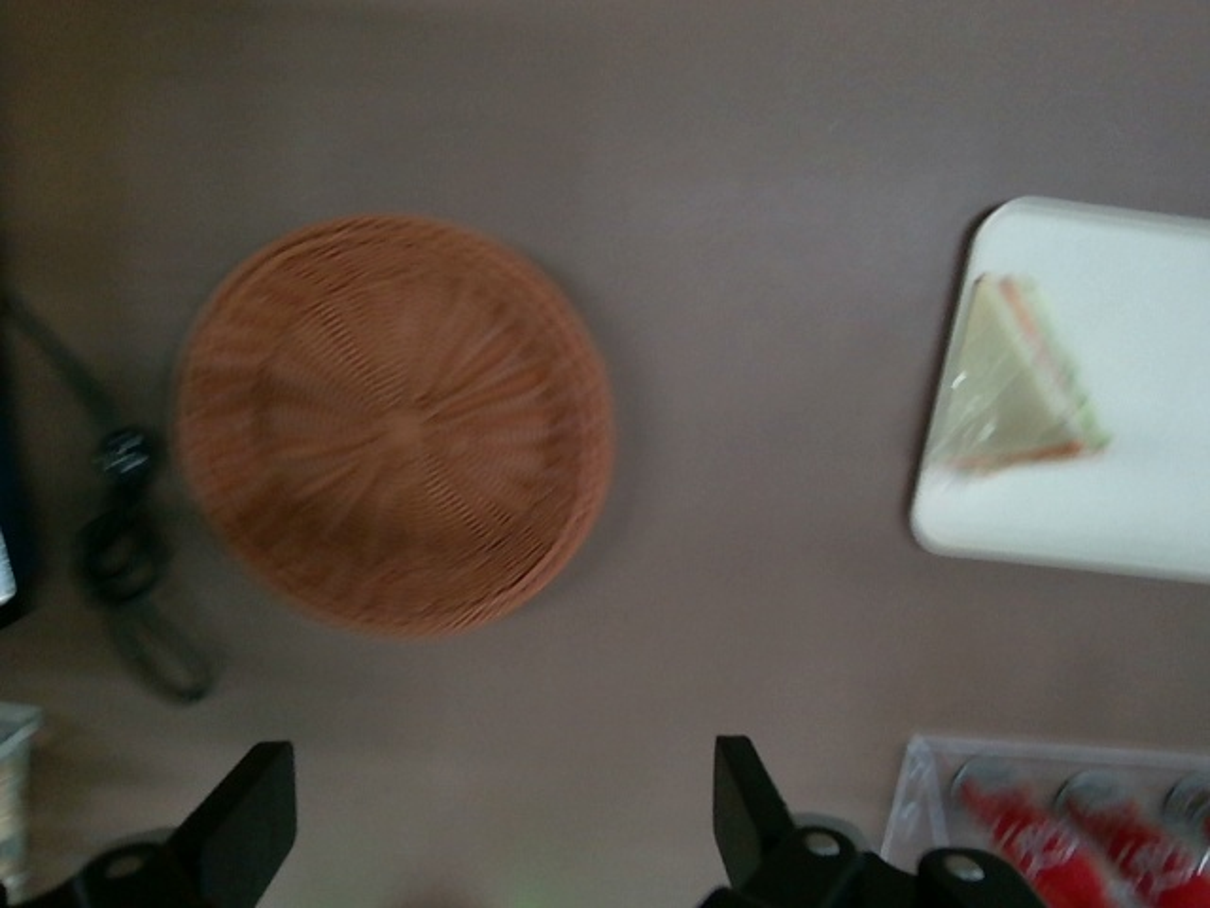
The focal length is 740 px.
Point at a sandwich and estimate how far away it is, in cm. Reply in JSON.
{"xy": [1014, 379], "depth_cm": 55.5}
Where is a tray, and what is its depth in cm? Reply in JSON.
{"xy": [1116, 379], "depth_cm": 55.9}
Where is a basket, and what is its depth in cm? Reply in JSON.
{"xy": [397, 422], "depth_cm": 53.3}
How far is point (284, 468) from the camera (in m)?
0.535
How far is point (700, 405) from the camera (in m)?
0.553
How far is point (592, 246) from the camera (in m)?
0.527
